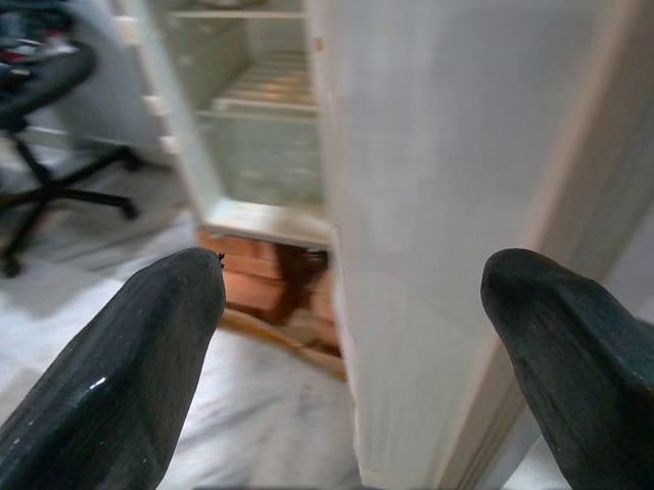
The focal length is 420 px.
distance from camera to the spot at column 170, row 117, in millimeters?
770 mm
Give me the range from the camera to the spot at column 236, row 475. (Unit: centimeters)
78.9 cm
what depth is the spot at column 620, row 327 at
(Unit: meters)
0.063 m
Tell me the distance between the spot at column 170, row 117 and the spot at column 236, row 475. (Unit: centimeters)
68.1 cm
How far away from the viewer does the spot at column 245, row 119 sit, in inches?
32.2 in
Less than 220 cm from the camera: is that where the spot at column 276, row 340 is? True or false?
True
